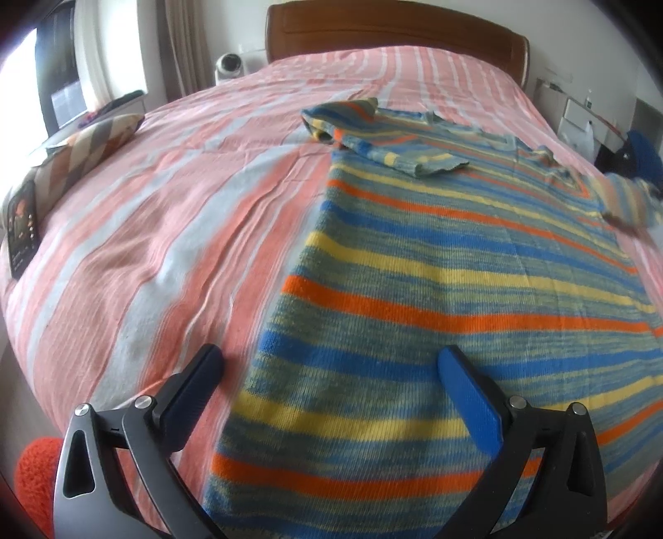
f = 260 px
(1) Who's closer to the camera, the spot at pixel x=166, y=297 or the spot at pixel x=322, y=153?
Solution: spot at pixel x=166, y=297
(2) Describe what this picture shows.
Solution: A multicolored striped garment is spread out on a bed with a pink striped cover and a wooden headboard, with two dark gripper fingers in the foreground.
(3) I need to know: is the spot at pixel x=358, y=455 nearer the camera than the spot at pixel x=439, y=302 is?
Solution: yes
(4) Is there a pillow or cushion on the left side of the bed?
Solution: Yes, a striped cushion is at the left edge of the bed.
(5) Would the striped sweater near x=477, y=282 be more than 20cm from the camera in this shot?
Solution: no
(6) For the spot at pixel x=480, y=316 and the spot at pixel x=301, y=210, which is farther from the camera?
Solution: spot at pixel x=301, y=210
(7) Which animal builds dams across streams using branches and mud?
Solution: The beaver
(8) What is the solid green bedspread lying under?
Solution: The bedspread is pink and white striped; a striped garment lies on it.
